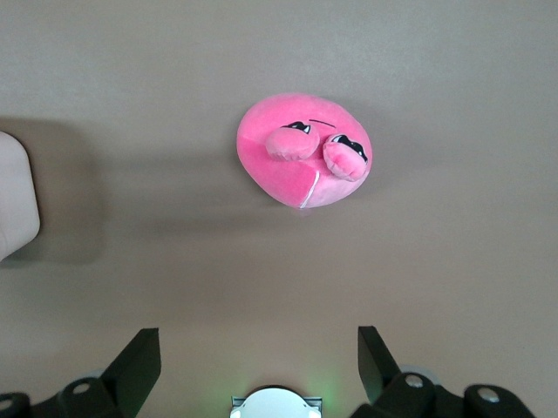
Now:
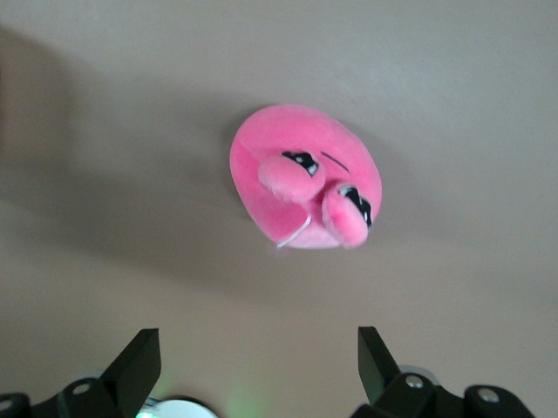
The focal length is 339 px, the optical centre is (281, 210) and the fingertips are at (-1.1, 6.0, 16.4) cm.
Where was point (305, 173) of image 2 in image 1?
[302, 133]
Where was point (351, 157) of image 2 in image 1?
[334, 116]
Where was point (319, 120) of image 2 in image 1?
[299, 97]
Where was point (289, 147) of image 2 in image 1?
[283, 124]
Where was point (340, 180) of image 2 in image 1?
[331, 135]
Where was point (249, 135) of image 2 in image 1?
[248, 128]
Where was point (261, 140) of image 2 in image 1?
[259, 128]
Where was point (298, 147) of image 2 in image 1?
[290, 121]
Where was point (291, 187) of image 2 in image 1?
[296, 146]
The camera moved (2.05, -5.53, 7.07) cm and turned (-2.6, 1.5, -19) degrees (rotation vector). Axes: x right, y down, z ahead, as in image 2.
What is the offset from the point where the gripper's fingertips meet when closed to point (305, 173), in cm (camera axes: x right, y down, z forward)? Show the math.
In image 1: (302, 133)
Lens distortion: small
Without the rotation = (302, 133) rotated by (2.6, -1.5, 19) degrees = (320, 127)
Disparity in y = 127 - 173 = -46 px
Pixels from centre = 127 - 210 = -83 px
Depth = (focal length · move down - pixels from centre · move ahead) / disparity = (339 · (-5.53) - (-83) · 7.07) / (-46) = (-1874.67 - (-586.81)) / (-46) = -1287.86 / (-46) = 28.0 cm
Right of the camera = (x - centre x) · depth / focal length = (305 - 281) · 28.0 / 339 = 2.0 cm
Down from the camera = (y - centre y) · depth / focal length = (173 - 210) · 28.0 / 339 = -3.1 cm
Offset = (right, down, depth) - fingertips = (2.0, -3.1, 28.0) - (-1.1, 6.0, 16.4) = (3.1, -9.1, 11.6) cm
If I closed now, would that point be between the fingertips? no
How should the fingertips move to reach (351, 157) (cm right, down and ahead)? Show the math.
In image 1: (334, 116)
Lens distortion: small
Without the rotation = (334, 116) rotated by (2.6, -1.5, 19) degrees = (356, 121)
Disparity in y = 121 - 157 = -36 px
Pixels from centre = 121 - 210 = -89 px
Depth = (focal length · move down - pixels from centre · move ahead) / disparity = (339 · (-5.53) - (-89) · 7.07) / (-36) = (-1874.67 - (-629.23)) / (-36) = -1245.44 / (-36) = 34.6 cm
Right of the camera = (x - centre x) · depth / focal length = (351 - 281) · 34.6 / 339 = 7.1 cm
Down from the camera = (y - centre y) · depth / focal length = (157 - 210) · 34.6 / 339 = -5.4 cm
Offset = (right, down, depth) - fingertips = (7.1, -5.4, 34.6) - (-1.1, 6.0, 16.4) = (8.2, -11.4, 18.2) cm
If I closed now, would that point be between the fingertips? no
